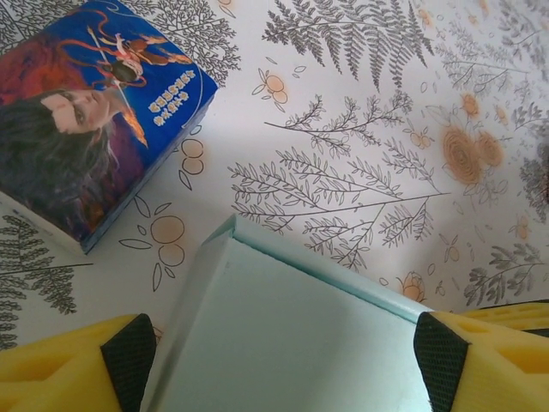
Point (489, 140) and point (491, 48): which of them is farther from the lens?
point (491, 48)
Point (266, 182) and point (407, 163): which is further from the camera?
point (407, 163)
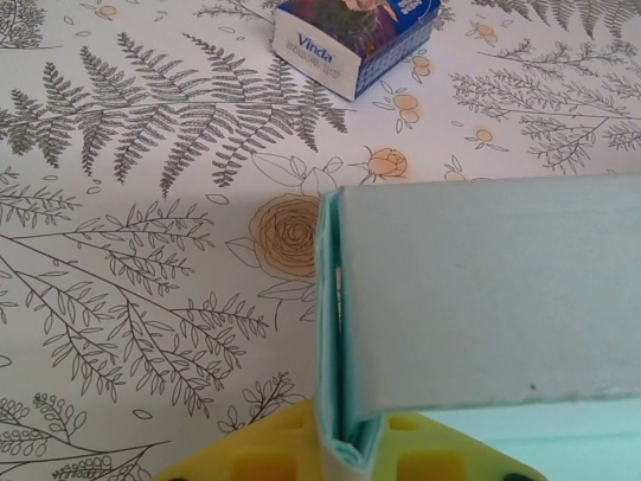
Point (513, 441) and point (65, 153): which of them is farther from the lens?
point (65, 153)
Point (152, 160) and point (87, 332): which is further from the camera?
point (152, 160)
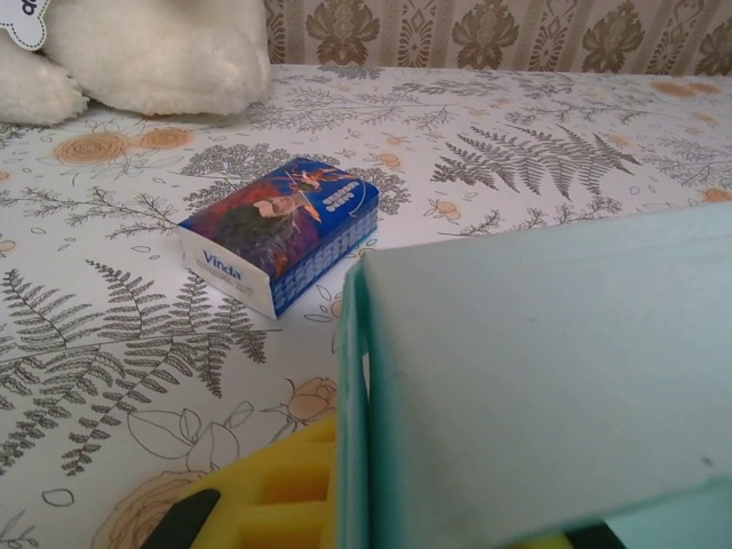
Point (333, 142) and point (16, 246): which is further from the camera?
point (333, 142)
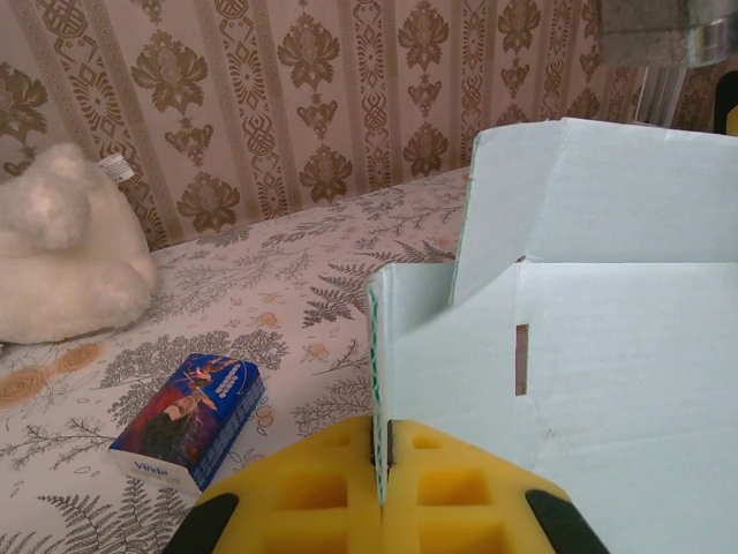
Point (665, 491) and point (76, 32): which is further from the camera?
point (76, 32)
